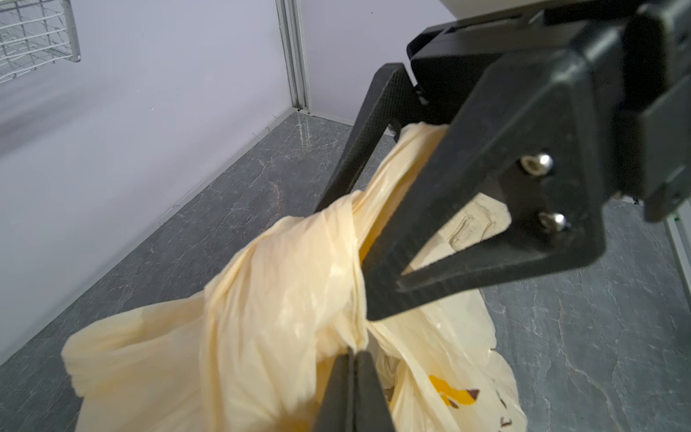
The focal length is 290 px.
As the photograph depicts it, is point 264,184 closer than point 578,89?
No

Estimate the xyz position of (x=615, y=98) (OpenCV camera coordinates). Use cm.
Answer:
(6.5, -2.6, 6.9)

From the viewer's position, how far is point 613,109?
0.231 ft

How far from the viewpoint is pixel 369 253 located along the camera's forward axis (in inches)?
3.54

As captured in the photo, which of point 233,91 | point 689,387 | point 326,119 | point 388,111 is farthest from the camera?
point 326,119

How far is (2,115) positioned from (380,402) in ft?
1.506

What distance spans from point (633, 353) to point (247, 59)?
0.711 metres

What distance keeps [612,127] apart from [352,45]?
61.5cm

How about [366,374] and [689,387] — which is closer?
[366,374]

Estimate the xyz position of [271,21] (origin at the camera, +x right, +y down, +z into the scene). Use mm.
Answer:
(-154, -378, 595)

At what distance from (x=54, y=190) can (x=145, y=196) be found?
10.9cm

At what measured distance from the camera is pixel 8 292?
1.151 ft

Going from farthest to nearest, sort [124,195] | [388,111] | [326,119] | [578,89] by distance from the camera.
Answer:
[326,119], [124,195], [388,111], [578,89]

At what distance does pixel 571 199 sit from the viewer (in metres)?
0.078

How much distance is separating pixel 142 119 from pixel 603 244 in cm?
52.6

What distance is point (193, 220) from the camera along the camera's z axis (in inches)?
18.66

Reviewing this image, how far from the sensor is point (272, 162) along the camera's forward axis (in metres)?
0.564

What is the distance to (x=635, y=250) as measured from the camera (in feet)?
1.361

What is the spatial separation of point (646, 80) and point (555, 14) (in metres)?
0.029

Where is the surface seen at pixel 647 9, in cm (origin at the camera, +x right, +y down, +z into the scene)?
(6.4, -4.1, 6.0)

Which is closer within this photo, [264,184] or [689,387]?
[689,387]

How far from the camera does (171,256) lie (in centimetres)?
42.9

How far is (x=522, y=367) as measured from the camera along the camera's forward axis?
1.063ft
